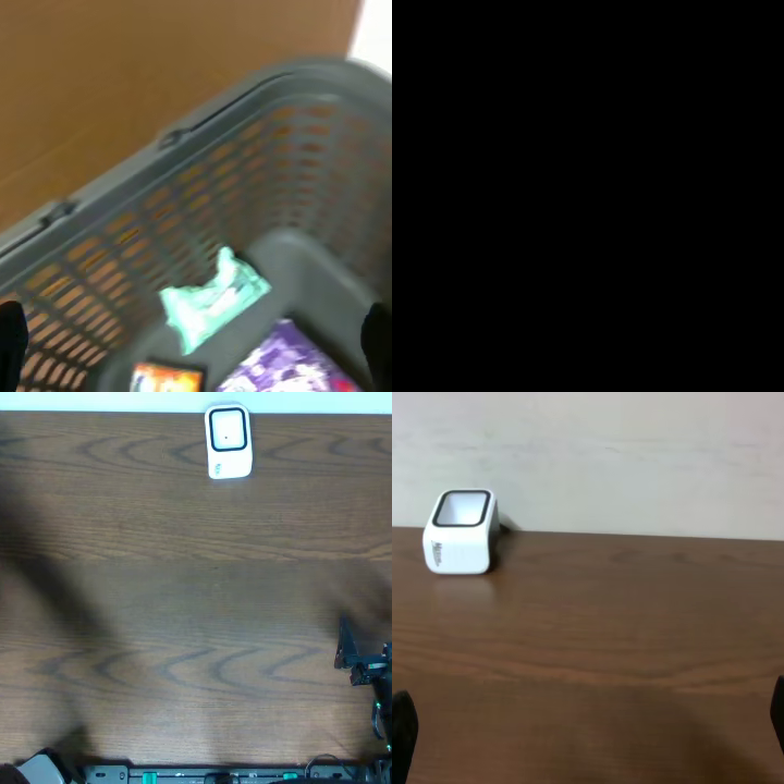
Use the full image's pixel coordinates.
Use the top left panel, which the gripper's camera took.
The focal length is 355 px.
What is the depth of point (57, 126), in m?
0.345
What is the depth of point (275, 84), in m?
0.297
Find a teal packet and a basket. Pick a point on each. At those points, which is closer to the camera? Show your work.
Teal packet: pixel (212, 296), depth ≈ 41.4 cm
Basket: pixel (114, 218), depth ≈ 27.8 cm
Depths: 27.8 < 41.4
Answer: basket
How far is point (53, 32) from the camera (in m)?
0.288
